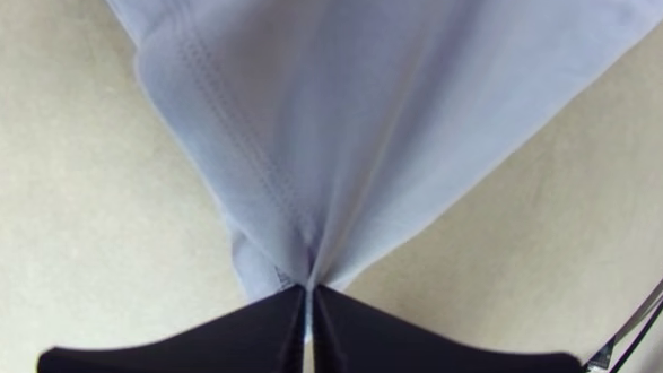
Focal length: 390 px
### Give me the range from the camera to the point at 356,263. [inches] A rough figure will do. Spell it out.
Five inches.

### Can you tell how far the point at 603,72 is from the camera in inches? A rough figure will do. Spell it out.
Six inches.

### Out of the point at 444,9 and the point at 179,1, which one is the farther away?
The point at 444,9.

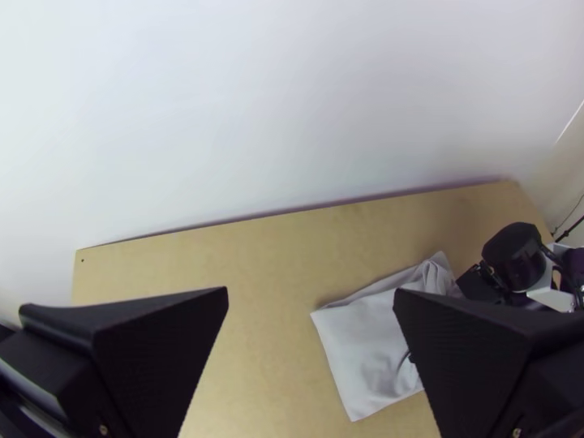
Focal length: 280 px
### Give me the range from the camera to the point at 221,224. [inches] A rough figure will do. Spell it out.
Twenty-one inches.

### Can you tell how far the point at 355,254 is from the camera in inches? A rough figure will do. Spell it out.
Twenty inches.

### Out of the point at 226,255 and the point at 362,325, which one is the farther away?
The point at 226,255.

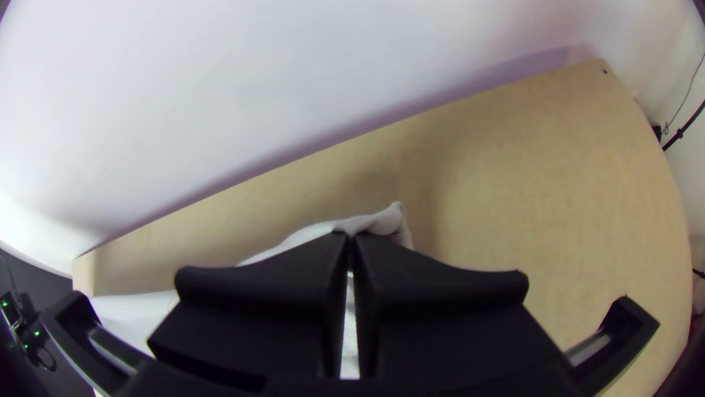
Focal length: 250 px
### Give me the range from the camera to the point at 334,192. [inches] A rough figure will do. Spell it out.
Eight inches.

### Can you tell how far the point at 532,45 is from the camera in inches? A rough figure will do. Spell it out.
Seven inches.

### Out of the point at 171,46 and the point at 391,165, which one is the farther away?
The point at 391,165.

